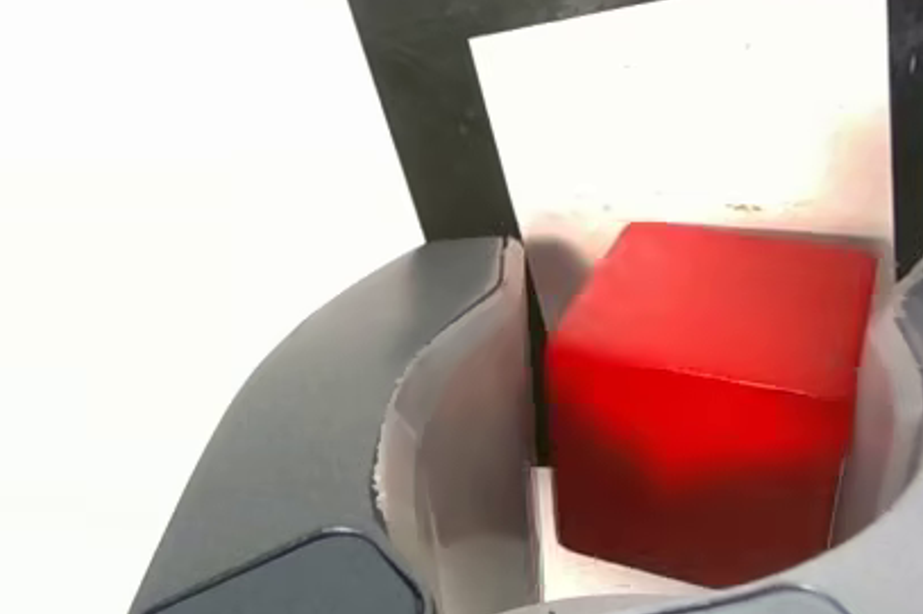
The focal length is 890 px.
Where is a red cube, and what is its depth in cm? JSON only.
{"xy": [706, 352], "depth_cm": 11.4}
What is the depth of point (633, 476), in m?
0.122
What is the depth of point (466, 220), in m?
0.156
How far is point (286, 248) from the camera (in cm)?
16.8
